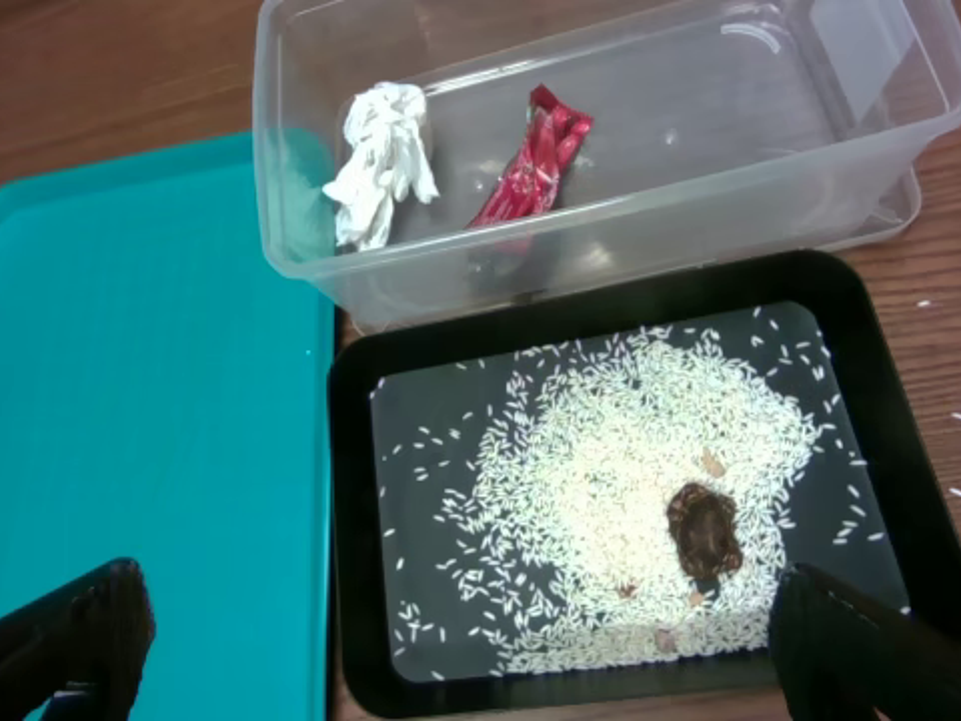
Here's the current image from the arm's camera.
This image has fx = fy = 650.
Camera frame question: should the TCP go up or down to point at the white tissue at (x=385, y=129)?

up

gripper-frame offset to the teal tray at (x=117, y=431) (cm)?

left: 21.9, down: 14.3 and forward: 28.4

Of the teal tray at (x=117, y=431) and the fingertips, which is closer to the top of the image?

the teal tray at (x=117, y=431)

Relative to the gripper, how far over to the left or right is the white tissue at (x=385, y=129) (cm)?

left: 4.4

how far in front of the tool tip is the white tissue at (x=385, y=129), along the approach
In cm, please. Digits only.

33.1

